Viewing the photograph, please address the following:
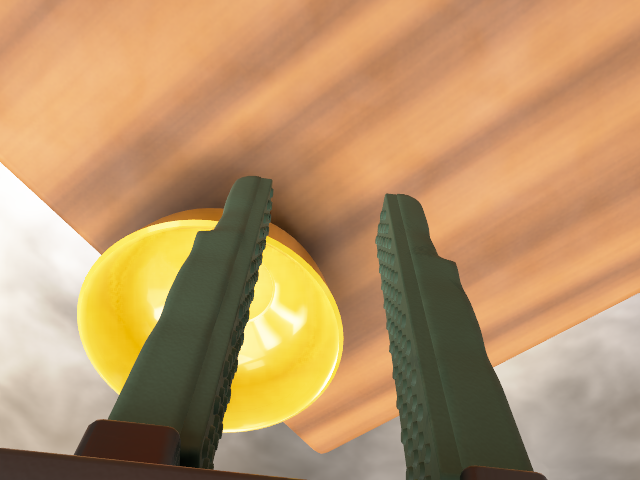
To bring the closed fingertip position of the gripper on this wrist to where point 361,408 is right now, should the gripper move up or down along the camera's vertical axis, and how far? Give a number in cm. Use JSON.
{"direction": "down", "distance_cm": 11.2}

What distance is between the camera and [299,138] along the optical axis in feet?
0.834

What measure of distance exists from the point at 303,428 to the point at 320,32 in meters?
0.235

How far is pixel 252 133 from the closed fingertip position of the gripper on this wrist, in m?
0.100

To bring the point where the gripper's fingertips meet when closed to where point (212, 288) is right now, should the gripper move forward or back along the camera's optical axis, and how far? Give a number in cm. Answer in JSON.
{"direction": "back", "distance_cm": 6.0}

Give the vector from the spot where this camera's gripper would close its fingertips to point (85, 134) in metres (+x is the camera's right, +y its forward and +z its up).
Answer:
(-0.111, 0.088, 0.040)

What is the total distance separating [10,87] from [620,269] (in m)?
0.308

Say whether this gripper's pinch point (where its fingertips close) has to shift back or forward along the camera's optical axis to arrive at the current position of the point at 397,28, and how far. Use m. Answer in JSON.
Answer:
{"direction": "forward", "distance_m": 0.062}

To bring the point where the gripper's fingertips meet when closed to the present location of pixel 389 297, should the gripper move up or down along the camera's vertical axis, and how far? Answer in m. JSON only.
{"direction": "down", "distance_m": 0.023}

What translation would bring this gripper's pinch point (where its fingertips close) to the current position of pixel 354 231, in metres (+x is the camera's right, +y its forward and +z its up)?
(0.016, 0.108, -0.005)

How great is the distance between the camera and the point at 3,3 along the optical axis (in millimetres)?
230

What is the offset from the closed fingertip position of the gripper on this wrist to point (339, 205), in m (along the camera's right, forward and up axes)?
(0.008, 0.102, 0.008)

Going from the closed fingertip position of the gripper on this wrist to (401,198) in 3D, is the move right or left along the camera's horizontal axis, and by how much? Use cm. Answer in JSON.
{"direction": "right", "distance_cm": 2.2}

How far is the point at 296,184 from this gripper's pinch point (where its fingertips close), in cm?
10.0

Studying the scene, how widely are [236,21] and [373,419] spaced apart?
24.0cm

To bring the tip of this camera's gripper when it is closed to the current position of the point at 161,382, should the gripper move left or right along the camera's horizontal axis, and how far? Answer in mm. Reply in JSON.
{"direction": "left", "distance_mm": 26}

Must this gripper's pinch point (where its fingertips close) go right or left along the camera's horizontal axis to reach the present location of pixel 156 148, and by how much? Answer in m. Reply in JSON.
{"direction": "left", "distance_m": 0.079}

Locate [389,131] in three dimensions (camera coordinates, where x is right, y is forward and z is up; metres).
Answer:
(0.032, 0.251, 0.050)

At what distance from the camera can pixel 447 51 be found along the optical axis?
0.768ft

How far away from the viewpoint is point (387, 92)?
0.797 feet
